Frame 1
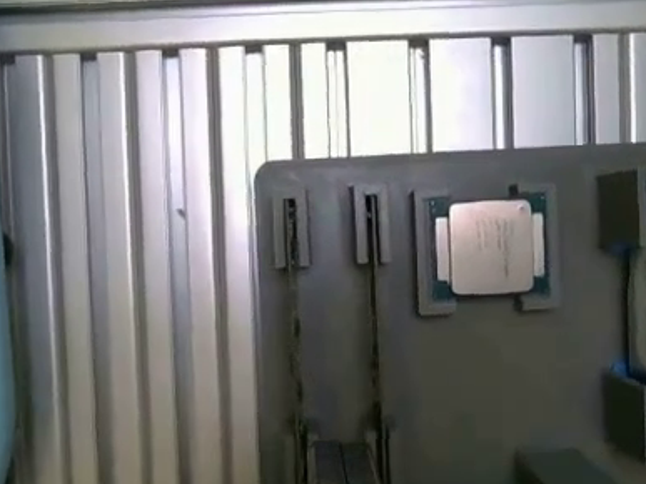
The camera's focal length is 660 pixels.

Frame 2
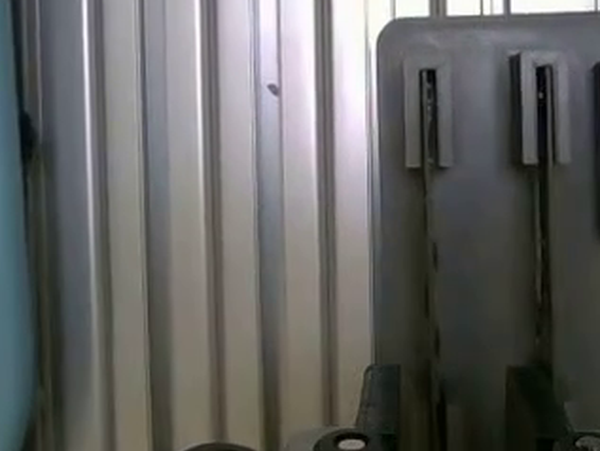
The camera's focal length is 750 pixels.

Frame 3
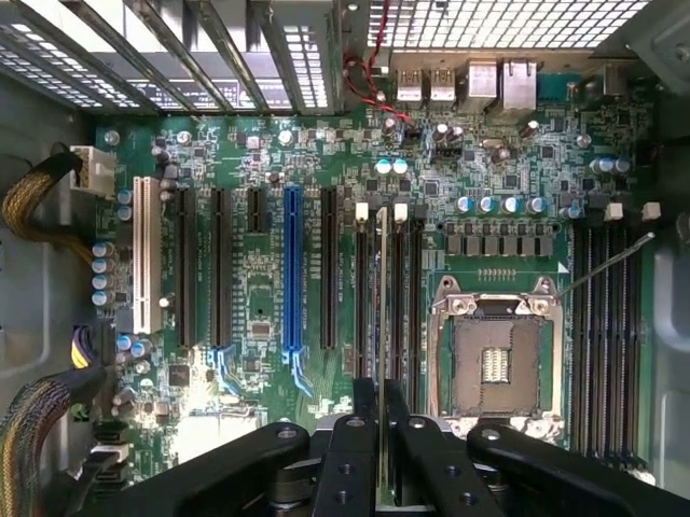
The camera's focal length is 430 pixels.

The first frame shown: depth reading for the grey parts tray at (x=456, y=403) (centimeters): 31.5
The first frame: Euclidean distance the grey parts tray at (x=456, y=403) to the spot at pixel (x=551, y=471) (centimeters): 5.0
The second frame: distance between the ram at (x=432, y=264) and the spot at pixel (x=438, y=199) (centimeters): 2.2
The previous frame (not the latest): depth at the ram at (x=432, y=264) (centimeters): 24.9
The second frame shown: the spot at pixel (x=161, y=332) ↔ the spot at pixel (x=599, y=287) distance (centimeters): 15.5
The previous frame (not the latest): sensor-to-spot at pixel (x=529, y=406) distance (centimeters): 12.9
